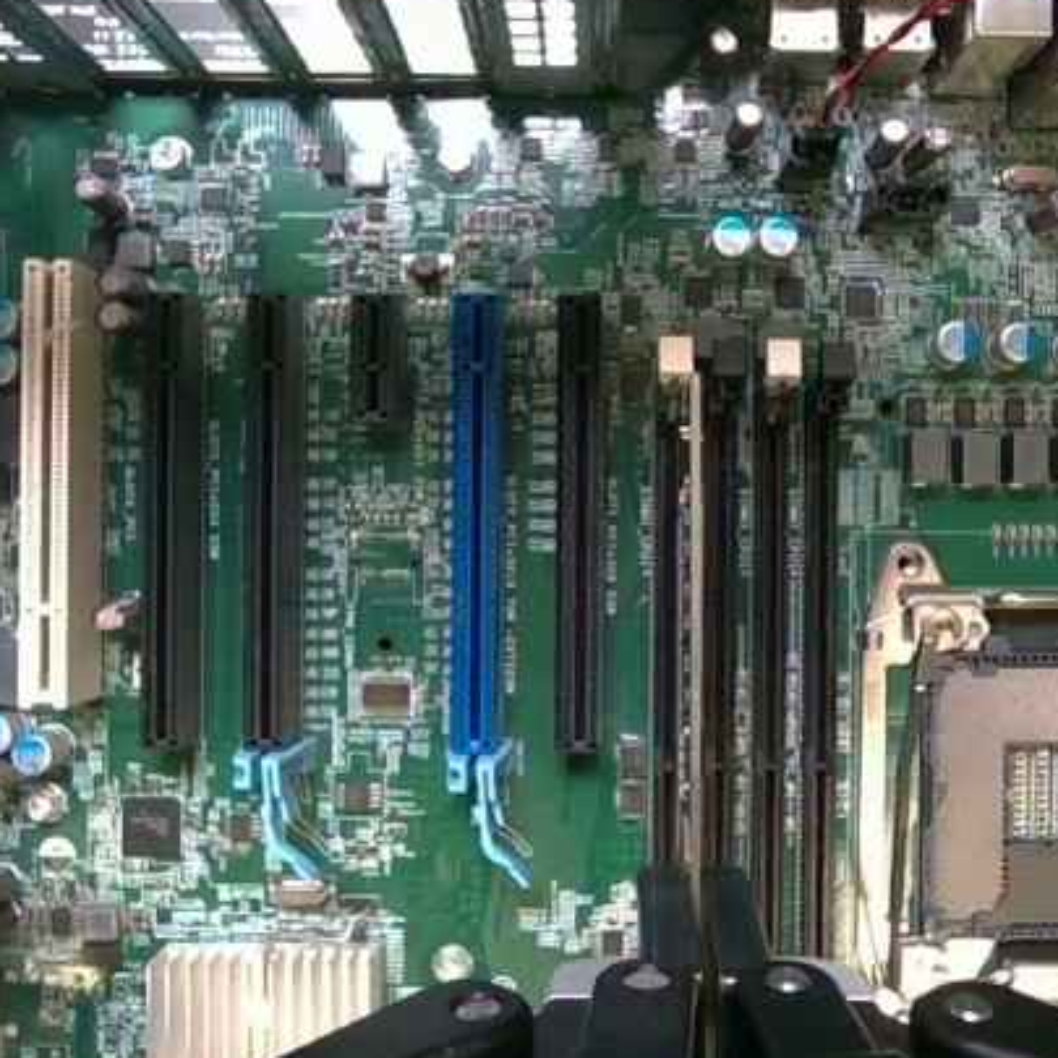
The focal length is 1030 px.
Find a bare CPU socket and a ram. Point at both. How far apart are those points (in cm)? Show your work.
Bare CPU socket: pixel (1041, 779), depth ~ 21.1 cm
Ram: pixel (690, 636), depth ~ 20.9 cm
Offset in the image plane ~ 7.9 cm
Depth offset = 21.1 - 20.9 = 0.2 cm
Total distance = sqrt(offset in the image plane**2 + depth offset**2) = sqrt(7.9**2 + 0.2**2) = 7.9 cm
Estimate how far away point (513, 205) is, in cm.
21.2
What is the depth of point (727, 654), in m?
0.209
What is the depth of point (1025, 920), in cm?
21.0
